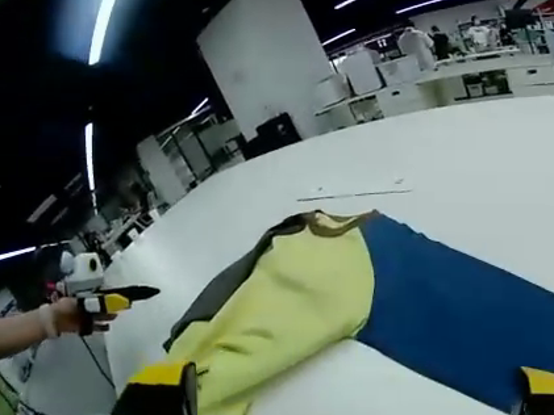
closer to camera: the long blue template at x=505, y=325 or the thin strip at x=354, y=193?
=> The long blue template.
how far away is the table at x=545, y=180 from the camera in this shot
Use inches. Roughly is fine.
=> 10 inches.
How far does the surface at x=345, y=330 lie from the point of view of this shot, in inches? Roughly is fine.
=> 9 inches.
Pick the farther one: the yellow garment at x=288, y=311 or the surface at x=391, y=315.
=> The yellow garment at x=288, y=311.
